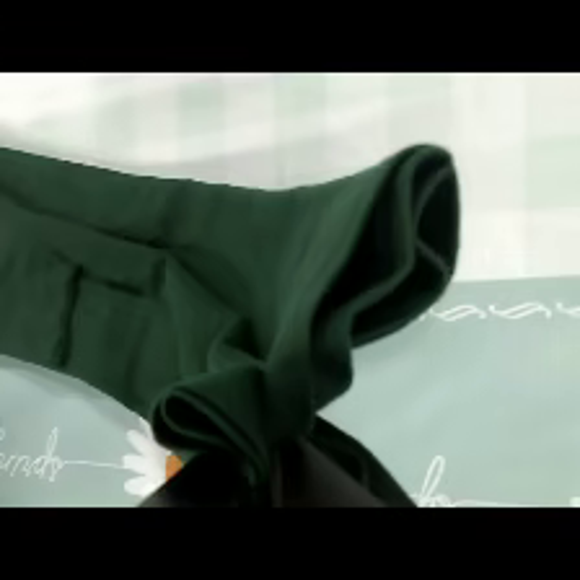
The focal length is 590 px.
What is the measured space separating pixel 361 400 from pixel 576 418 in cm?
12.5

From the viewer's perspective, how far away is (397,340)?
0.384 meters

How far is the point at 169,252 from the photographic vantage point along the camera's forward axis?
438 mm

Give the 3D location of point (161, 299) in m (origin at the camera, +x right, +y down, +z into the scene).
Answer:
(-0.067, -0.017, 0.444)

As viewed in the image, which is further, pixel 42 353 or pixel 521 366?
pixel 42 353

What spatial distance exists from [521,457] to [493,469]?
0.72 inches

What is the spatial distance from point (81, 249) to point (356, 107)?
0.766 ft

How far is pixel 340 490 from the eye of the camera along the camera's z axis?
0.455 ft

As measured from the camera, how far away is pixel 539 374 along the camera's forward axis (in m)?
0.348

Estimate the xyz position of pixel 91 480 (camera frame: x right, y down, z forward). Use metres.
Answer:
(-0.131, 0.130, 0.488)

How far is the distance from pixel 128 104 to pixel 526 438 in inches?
15.00

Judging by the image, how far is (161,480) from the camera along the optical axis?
459 millimetres

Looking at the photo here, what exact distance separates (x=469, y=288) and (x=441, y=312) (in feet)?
0.072

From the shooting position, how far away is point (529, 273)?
1.150 feet

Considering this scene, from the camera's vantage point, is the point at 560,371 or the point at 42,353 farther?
the point at 42,353

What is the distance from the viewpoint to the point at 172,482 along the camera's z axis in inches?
5.60

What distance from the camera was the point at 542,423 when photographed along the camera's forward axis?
34.8cm

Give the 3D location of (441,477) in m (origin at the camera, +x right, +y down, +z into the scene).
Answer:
(0.118, 0.097, 0.371)

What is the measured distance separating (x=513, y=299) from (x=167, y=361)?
238mm

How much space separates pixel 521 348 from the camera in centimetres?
35.3
